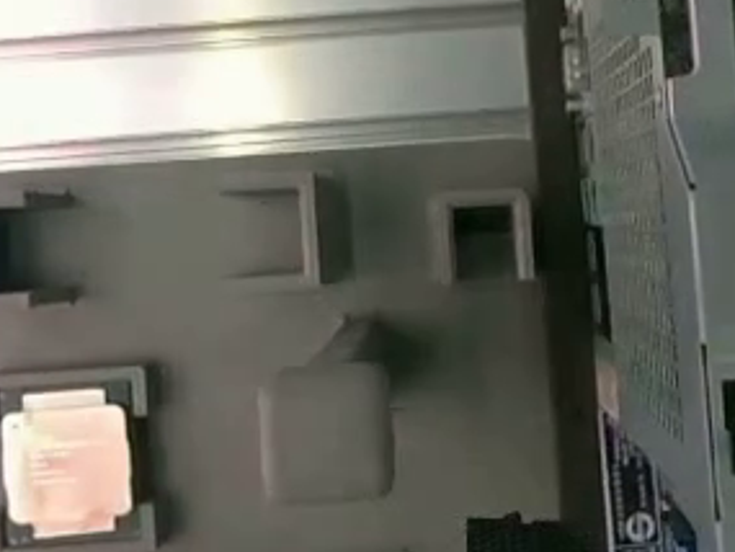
Of the two, pixel (375, 493) and pixel (511, 27), the farther is pixel (511, 27).
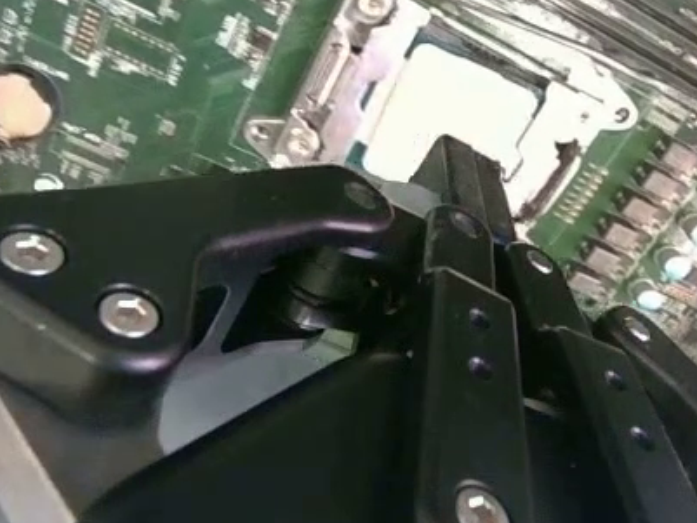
Of the two, the cpu at (440, 101) and pixel (265, 223), the farther is the cpu at (440, 101).
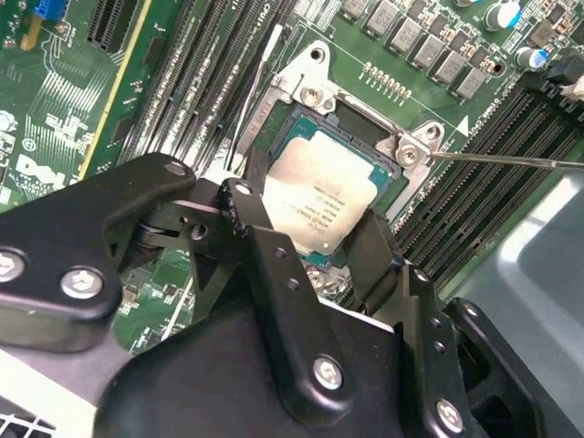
Of the two, the lever at (511, 161) and the socket at (361, 118), the farther is the socket.
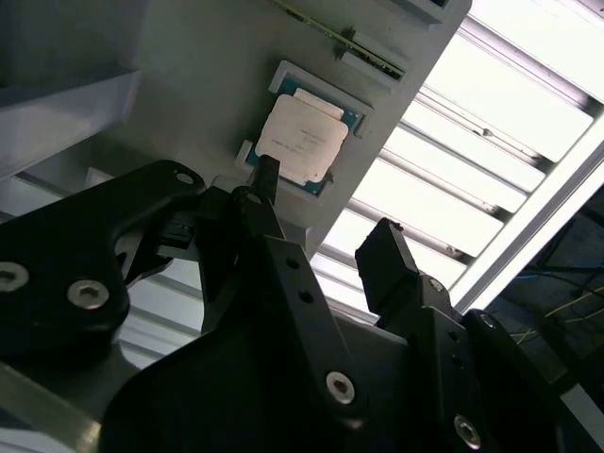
Of the two, the cpu at (303, 142) and pixel (492, 305), the farther is pixel (492, 305).
